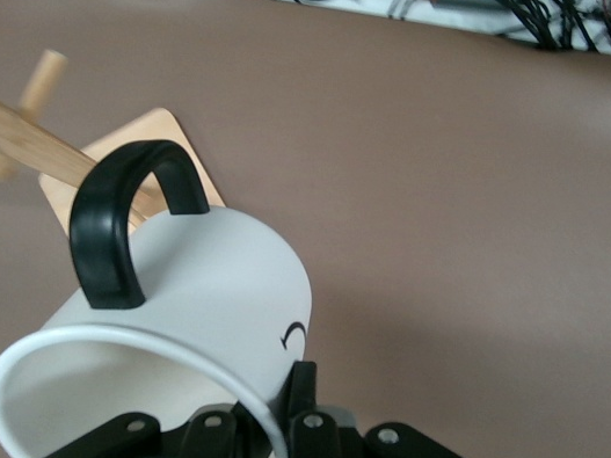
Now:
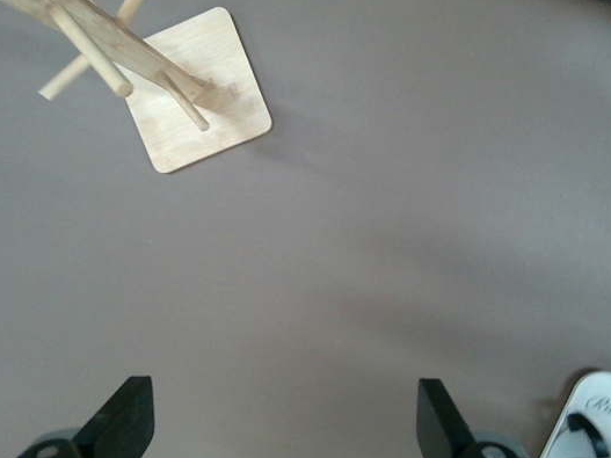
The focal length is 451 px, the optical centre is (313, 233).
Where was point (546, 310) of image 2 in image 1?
[592, 389]
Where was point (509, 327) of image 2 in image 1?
[555, 419]
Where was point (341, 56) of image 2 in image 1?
[301, 140]
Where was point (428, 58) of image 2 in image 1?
[394, 129]
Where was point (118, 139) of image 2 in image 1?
[52, 268]
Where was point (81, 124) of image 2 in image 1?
[5, 257]
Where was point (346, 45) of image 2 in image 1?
[304, 128]
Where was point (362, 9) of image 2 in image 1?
[315, 90]
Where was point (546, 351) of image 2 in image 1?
[607, 442]
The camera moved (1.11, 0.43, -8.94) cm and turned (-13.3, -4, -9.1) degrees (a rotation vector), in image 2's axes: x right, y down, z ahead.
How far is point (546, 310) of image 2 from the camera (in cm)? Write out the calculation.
Match in image 1: (592, 389)
Lens distortion: small
Corrected for the turn = (592, 389) rotated by (13.3, 4, 9.1) degrees = (598, 326)
Disparity in x = 598 - 546 = 52 px
Pixels from centre = 598 - 313 = 285 px
Depth = (focal length * move right - pixels from centre * move ahead) / disparity = (451 * 1.11 - 285 * (-8.94)) / 52 = (500.61 - (-2547.9)) / 52 = 3048.51 / 52 = 58.6 cm
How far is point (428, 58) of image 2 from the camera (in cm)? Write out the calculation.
Match in image 1: (394, 129)
Lens distortion: small
Corrected for the turn = (394, 129) rotated by (13.3, 4, 9.1) degrees = (461, 27)
Disparity in x = 461 - 428 = 33 px
Pixels from centre = 461 - 313 = 148 px
Depth = (focal length * move right - pixels from centre * move ahead) / disparity = (451 * 1.11 - 148 * (-8.94)) / 33 = (500.61 - (-1323.12)) / 33 = 1823.73 / 33 = 55.3 cm
